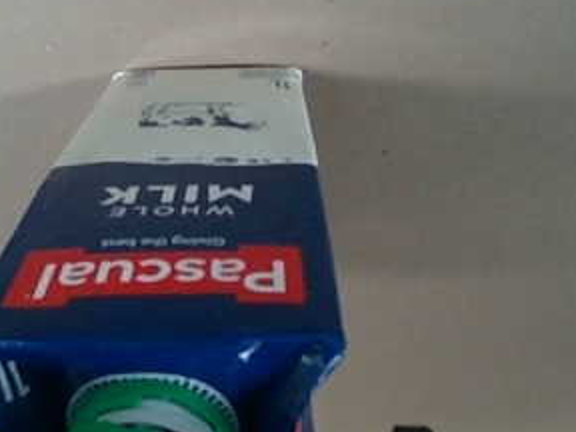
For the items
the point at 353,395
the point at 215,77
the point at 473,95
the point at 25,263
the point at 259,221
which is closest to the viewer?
the point at 25,263

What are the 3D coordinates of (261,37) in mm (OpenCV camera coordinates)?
(-11, -70, 299)

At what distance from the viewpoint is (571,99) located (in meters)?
0.317

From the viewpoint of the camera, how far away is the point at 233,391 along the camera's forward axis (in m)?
0.134

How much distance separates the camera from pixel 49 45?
29.6 cm

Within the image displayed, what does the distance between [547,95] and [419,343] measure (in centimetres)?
12.3

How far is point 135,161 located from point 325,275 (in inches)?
3.01

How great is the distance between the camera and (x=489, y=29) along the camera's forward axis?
0.303 meters

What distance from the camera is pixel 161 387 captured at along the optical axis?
0.131 metres

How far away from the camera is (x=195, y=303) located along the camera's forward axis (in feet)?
0.462

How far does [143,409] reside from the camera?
0.128 meters

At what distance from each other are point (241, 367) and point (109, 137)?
0.373 ft

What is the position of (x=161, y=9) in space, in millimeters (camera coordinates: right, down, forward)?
(-49, -80, 293)

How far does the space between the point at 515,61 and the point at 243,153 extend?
144mm

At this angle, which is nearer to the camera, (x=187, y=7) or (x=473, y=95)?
(x=187, y=7)

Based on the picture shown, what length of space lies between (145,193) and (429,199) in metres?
0.173

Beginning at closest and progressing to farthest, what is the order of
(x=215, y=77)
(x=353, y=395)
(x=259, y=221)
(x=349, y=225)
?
(x=259, y=221) → (x=215, y=77) → (x=349, y=225) → (x=353, y=395)

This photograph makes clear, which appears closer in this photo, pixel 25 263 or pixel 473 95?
pixel 25 263

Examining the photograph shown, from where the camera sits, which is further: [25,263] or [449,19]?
[449,19]

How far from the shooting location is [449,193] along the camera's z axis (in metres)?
0.331

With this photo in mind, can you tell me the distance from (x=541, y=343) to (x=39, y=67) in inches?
9.89

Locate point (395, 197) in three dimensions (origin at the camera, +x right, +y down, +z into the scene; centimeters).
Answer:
(4.4, -0.8, 33.1)

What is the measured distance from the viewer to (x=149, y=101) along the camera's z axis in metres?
0.261
